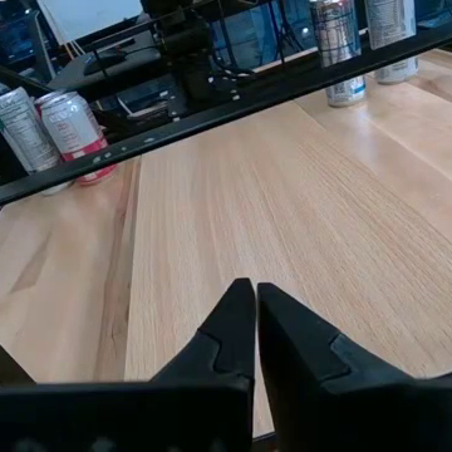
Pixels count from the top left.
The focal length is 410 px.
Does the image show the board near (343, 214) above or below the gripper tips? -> above
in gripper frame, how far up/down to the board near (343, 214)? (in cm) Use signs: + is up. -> -3.5
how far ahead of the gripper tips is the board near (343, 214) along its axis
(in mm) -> 172
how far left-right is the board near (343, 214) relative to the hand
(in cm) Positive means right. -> 7.1
